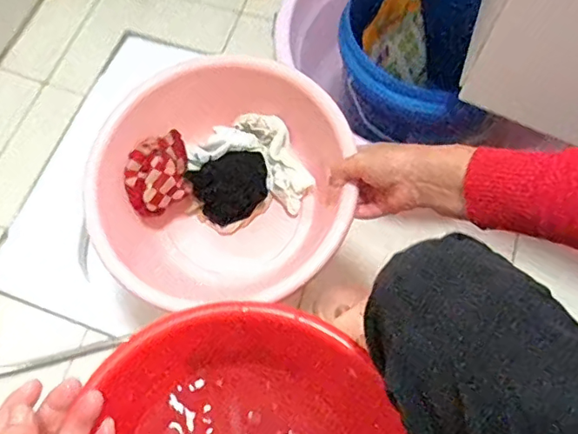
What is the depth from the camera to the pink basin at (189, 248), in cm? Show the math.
Edge pixels: (83, 192), (356, 192)
Real span parallel to the image plane: about 31.3 cm
Span in pixels = 356 - 83 = 273 px
Focal length: about 520 px
Distance = focal length * real span / span in pixels = 520 * 31.3 / 273 = 59.6 cm
